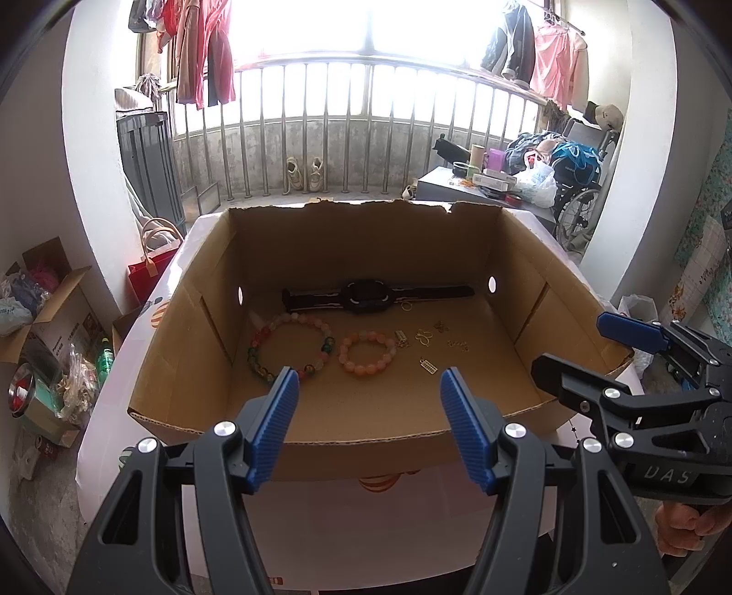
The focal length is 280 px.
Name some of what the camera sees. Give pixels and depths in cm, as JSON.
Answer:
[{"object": "metal railing", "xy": [366, 133], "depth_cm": 167.6}, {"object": "grey cabinet", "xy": [146, 160], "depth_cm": 84.1}]

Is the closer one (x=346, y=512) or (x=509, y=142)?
(x=346, y=512)

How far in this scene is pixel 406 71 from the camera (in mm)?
1357

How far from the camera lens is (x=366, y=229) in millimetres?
279

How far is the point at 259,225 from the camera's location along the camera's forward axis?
0.849 ft

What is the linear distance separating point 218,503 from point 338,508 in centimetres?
15.3

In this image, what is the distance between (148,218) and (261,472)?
1.315m

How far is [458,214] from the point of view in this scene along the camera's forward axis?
0.276m

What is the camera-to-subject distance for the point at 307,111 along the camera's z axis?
59.77 inches

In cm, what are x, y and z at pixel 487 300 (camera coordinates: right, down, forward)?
(14.9, -1.0, 32.2)

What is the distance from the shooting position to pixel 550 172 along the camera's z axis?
898mm

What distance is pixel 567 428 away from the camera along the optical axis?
0.200 m

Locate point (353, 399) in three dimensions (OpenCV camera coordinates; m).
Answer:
(-0.011, 0.077, 0.230)

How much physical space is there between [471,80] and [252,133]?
1576mm

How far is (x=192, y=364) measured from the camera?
166 millimetres

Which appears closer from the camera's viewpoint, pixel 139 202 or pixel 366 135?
pixel 139 202

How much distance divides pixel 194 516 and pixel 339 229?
291mm

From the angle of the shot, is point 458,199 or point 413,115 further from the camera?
point 413,115
